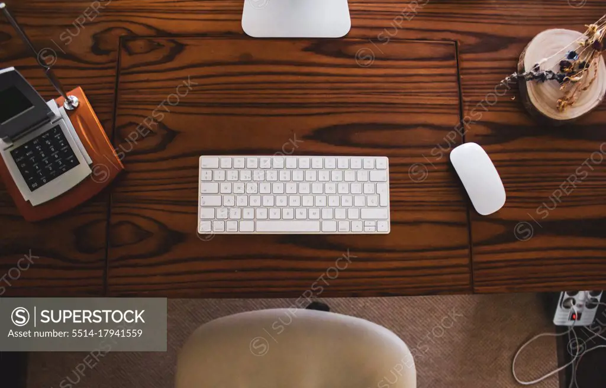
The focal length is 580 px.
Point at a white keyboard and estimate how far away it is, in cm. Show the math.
Pixel: (294, 196)
Edges: (199, 196), (388, 196)
Size in the image = 388 - 199 = 189 px
Physical size ≈ 27.9 cm
Depth = focal length × physical size / size in the image = 580 × 27.9 / 189 = 85.6 cm
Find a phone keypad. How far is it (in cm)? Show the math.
Pixel: (45, 158)
Edges: (21, 173), (68, 143)
Size in the image = √((68 - 21)² + (173 - 143)²) = 56 px
Physical size ≈ 8.0 cm
Depth = focal length × physical size / size in the image = 580 × 8.0 / 56 = 82.9 cm
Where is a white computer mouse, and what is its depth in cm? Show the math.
Pixel: (479, 177)
Edges: (461, 145), (496, 210)
Size in the image = √((496 - 461)² + (210 - 145)²) = 74 px
Physical size ≈ 10.9 cm
Depth = focal length × physical size / size in the image = 580 × 10.9 / 74 = 85.4 cm
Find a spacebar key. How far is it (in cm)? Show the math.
Pixel: (288, 226)
Edges: (257, 226), (319, 226)
Size in the image = 319 - 257 = 62 px
Physical size ≈ 9.2 cm
Depth = focal length × physical size / size in the image = 580 × 9.2 / 62 = 86.1 cm
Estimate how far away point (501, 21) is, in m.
0.923
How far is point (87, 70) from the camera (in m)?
0.879
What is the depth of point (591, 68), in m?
0.889
